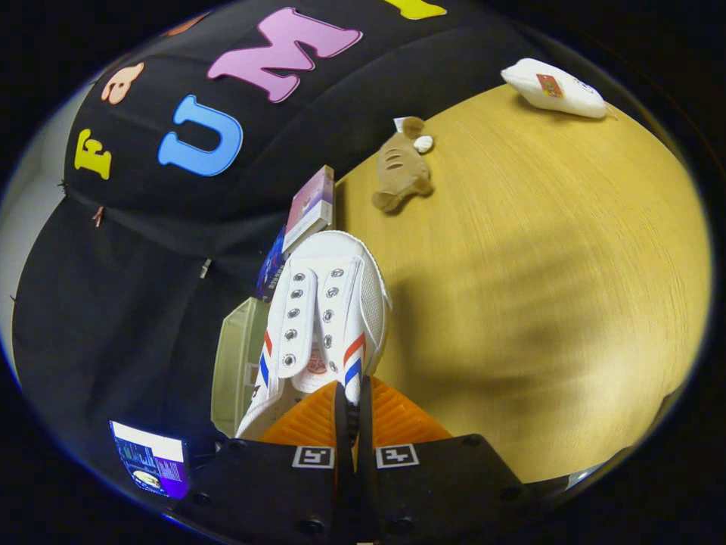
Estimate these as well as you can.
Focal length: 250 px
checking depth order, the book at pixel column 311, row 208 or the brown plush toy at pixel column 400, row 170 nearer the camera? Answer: the brown plush toy
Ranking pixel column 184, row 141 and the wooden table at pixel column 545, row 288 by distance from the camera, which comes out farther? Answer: pixel column 184, row 141
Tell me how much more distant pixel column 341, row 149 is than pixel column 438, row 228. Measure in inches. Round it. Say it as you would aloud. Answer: thirteen inches
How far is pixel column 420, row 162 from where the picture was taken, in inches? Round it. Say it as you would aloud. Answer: sixteen inches
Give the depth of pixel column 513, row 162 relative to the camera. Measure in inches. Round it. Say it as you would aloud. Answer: twelve inches
